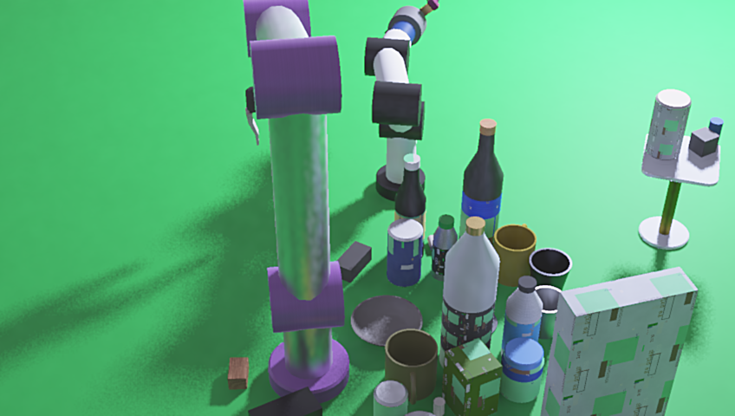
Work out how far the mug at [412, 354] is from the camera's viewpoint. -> 1.81 m
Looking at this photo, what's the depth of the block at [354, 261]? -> 2.00 m
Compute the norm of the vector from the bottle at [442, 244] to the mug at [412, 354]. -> 0.24 m
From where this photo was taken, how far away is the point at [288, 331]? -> 1.68 m
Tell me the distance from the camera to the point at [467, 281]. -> 1.67 m
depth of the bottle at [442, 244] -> 1.94 m
